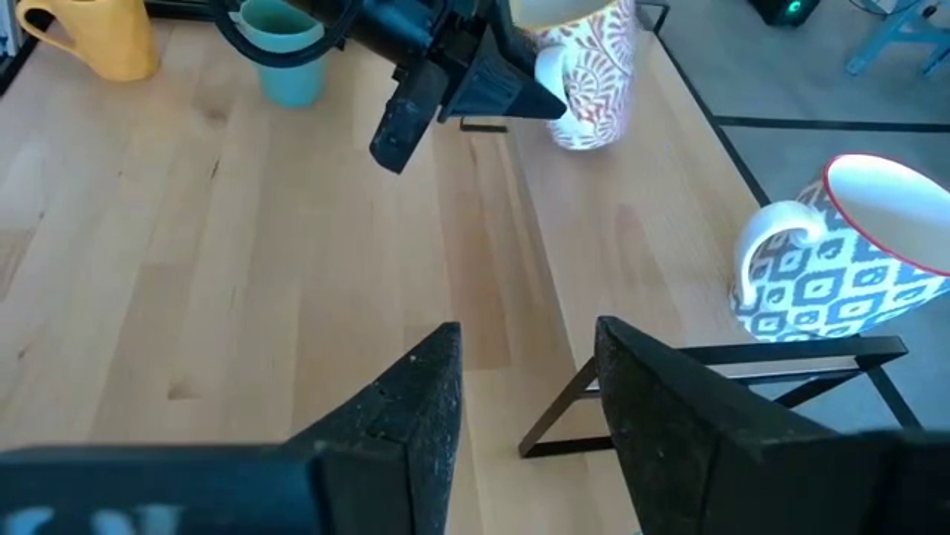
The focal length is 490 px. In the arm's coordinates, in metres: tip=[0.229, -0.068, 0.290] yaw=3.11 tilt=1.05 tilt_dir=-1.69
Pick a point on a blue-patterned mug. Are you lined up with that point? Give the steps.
Blue-patterned mug: at (831, 254)
Spot straight below the gripper: below the image
Error right in the image: about 0.186 m
Error up in the image: about 0.110 m
Image right, in the arm's axes = (cos(yaw), sin(yaw)) = (cos(3.11), sin(3.11)) = (-1.000, 0.032)
Image up, in the arm's axes = (-sin(yaw), cos(yaw)) = (-0.032, -1.000)
Move = error right * image right + error up * image up = 0.186 * (-1.000, 0.032) + 0.110 * (-0.032, -1.000) = (-0.190, -0.104) m
New position = tip + move = (0.229, -0.068) + (-0.190, -0.104) = (0.039, -0.172) m
Distance to move = sqrt((-0.190)^2 + (-0.104)^2) = 0.217 m
Lined up (within 0.02 m)? 0.217 >= 0.02, so no
